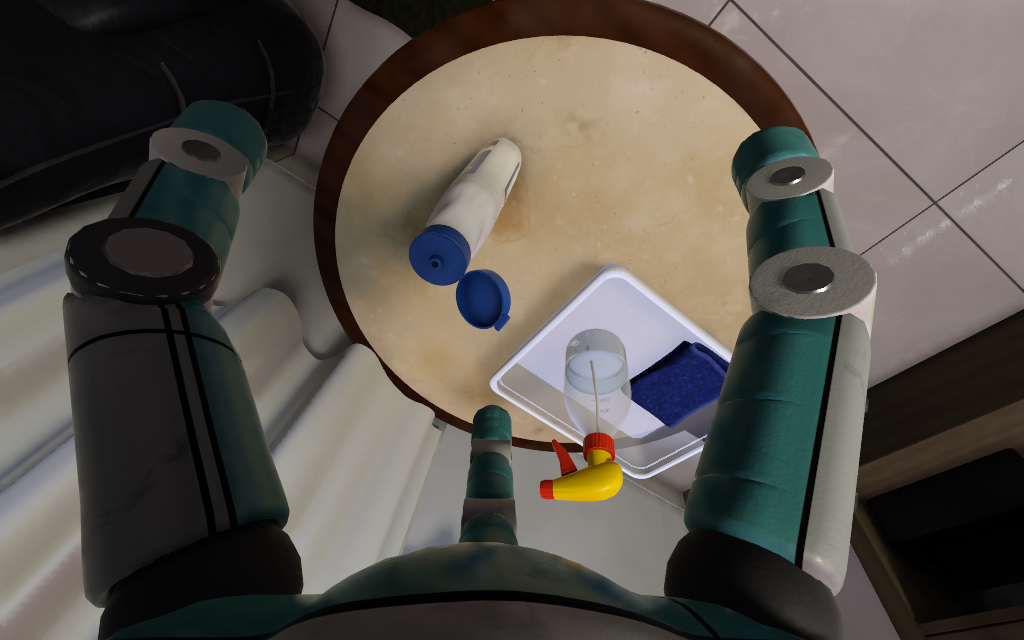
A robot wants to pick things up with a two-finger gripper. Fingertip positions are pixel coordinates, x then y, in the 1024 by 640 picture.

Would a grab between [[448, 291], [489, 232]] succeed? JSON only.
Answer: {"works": true}

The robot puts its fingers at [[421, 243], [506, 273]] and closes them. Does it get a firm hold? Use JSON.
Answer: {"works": false, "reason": "too_narrow"}

